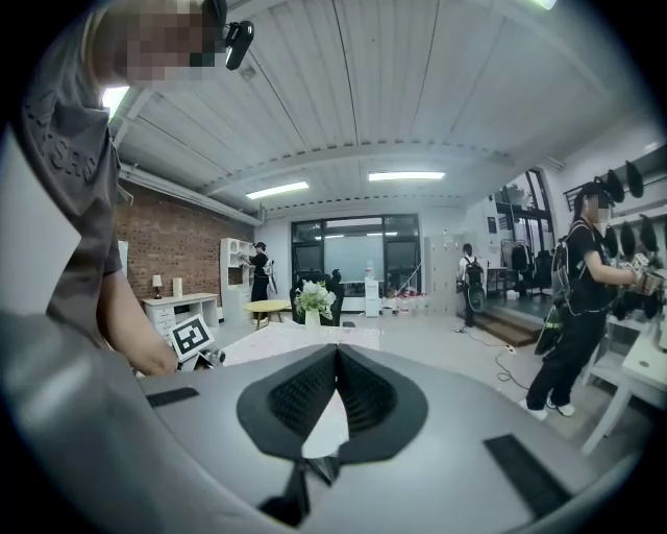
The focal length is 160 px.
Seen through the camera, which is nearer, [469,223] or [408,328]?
[408,328]

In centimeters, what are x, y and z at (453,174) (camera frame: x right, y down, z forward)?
(227.1, -182.3, 239.5)

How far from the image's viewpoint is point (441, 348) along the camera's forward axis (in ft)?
5.969

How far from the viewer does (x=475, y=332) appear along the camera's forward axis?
6.781 ft

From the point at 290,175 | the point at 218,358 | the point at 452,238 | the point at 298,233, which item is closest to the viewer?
the point at 218,358

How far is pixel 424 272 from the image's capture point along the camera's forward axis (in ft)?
11.679

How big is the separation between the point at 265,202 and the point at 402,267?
12.817 feet

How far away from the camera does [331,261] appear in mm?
4224

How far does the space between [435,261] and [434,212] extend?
4.545 ft

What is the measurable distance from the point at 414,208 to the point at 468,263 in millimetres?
1964

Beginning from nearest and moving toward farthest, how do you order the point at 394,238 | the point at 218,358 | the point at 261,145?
the point at 218,358 < the point at 261,145 < the point at 394,238

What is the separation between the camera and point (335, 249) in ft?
13.818

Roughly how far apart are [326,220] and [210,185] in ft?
9.568

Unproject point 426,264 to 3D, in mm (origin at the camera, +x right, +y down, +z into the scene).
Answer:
(2049, -82, 3336)

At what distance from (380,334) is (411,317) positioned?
110.2 centimetres

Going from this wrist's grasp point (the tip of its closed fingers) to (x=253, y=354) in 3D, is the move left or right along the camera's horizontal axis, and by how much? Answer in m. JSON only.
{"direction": "left", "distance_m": 0.373}

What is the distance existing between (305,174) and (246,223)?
2.461 metres

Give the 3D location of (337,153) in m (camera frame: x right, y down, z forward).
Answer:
(-0.005, -1.635, 1.967)

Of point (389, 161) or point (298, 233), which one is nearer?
point (389, 161)

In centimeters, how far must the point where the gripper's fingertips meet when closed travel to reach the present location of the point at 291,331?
90.7

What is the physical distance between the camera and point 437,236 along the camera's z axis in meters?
3.075

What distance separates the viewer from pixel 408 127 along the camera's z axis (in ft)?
5.019

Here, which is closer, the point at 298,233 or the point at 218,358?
the point at 218,358

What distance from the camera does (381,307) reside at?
11.769 feet

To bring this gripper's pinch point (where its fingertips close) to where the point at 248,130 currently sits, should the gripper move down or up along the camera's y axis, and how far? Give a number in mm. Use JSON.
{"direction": "up", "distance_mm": 1793}

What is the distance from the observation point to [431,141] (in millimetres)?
1687

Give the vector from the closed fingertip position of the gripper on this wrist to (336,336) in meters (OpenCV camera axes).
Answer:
(-0.001, 0.322, 0.715)
